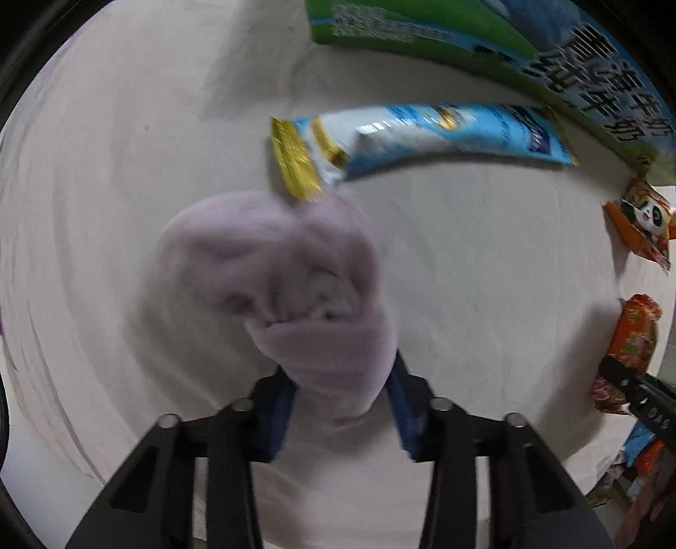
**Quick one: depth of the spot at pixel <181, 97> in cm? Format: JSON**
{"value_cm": 9.1}

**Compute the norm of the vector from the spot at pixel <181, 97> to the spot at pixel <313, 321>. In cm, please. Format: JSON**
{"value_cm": 13.9}

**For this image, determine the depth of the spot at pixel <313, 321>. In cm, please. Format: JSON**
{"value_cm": 8.9}

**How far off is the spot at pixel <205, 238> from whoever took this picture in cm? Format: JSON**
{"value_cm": 8.6}

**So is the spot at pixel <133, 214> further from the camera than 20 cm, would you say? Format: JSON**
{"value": false}

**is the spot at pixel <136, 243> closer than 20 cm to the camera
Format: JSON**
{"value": true}

